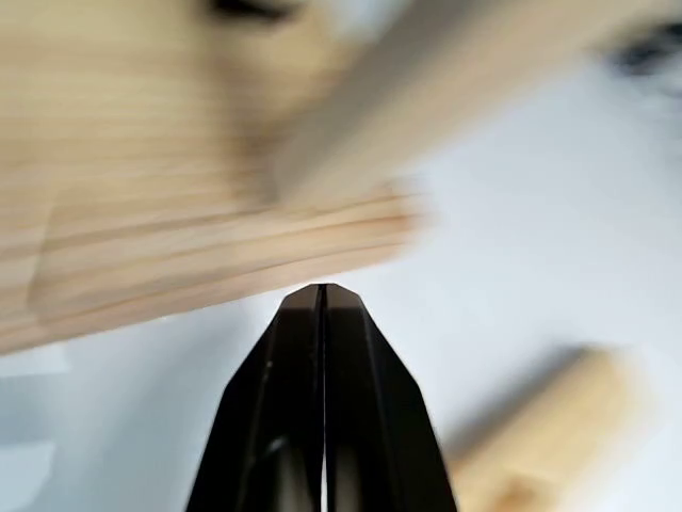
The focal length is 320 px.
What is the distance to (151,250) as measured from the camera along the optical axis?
0.087 m

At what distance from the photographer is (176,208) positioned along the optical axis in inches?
3.65

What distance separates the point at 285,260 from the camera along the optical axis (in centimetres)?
10.3

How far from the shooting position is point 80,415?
0.281 feet

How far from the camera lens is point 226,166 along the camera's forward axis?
0.338 ft

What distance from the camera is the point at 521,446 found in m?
0.118

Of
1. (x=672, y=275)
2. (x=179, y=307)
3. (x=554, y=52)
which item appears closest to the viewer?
(x=554, y=52)

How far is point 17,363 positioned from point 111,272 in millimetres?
37

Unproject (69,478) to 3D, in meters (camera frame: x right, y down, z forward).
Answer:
(-0.066, 0.052, 0.081)

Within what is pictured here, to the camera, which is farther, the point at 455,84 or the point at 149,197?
the point at 149,197

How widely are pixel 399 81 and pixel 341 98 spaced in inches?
0.53

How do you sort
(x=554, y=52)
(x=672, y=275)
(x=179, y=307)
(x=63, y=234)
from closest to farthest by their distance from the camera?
1. (x=554, y=52)
2. (x=63, y=234)
3. (x=179, y=307)
4. (x=672, y=275)

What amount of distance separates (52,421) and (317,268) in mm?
86

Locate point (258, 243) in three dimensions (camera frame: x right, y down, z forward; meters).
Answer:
(-0.022, -0.010, 0.100)

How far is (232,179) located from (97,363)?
6.6 centimetres

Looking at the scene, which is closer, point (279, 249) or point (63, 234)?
point (63, 234)

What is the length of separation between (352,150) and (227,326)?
0.229 ft

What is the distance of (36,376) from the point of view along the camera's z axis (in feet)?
0.281

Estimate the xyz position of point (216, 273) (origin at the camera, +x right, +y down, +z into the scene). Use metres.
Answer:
(-0.033, 0.000, 0.095)

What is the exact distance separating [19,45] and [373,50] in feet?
0.345

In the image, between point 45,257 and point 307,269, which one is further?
point 307,269

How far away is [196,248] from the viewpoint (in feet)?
0.301

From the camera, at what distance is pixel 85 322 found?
8.8 centimetres
